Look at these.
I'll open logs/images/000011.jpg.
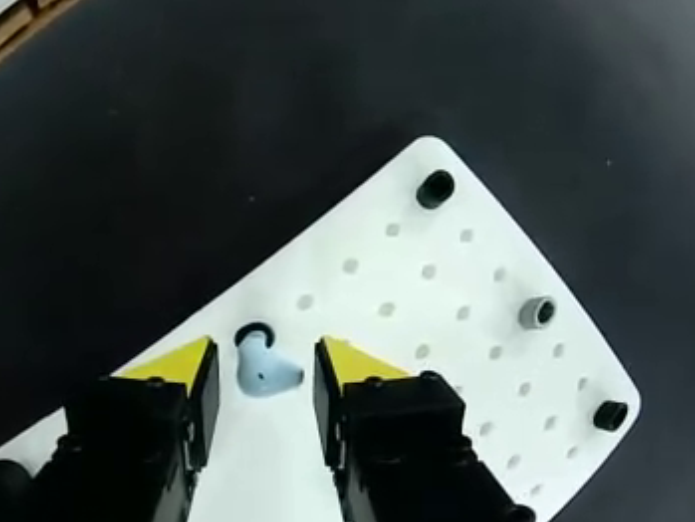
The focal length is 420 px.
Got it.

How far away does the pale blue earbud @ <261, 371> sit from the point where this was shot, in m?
around 0.104 metres
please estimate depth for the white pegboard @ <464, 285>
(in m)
around 0.148 metres
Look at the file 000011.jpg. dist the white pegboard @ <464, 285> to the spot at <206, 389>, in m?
around 0.095 metres
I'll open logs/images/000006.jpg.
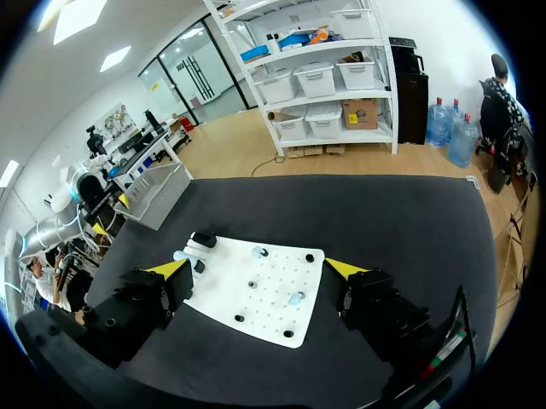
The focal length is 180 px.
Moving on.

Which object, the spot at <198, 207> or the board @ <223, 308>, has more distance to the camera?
the spot at <198, 207>
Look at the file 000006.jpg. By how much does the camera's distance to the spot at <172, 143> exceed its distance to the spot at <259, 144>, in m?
around 1.140 metres
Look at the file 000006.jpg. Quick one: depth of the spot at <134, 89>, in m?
around 3.419 metres
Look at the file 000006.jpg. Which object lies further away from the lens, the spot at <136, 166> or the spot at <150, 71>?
the spot at <150, 71>
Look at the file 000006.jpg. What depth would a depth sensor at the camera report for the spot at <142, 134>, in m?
around 1.871 metres
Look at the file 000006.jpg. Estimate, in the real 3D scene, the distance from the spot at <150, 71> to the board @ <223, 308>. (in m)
around 5.534 metres
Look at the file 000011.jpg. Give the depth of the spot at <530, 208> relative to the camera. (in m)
around 0.162 metres
